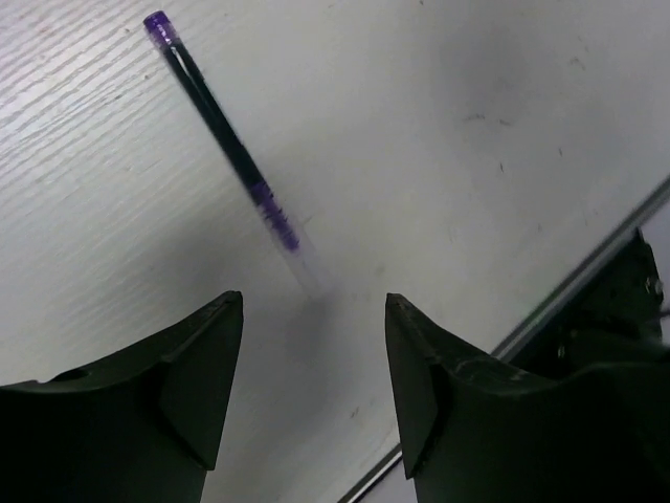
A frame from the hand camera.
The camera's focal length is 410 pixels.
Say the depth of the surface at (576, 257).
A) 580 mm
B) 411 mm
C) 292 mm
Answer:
C
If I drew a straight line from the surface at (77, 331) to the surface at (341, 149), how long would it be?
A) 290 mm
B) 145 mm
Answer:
B
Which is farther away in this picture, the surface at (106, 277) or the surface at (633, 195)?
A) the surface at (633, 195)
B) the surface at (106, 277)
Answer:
A
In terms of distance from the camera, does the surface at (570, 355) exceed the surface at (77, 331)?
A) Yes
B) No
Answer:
A
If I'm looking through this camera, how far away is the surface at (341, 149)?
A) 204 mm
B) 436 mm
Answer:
A
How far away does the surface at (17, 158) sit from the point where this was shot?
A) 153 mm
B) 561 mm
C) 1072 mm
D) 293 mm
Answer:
A
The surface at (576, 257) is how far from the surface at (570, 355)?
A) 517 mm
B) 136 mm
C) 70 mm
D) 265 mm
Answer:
C
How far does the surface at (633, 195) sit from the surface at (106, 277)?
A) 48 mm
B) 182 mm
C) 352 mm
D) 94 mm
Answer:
C
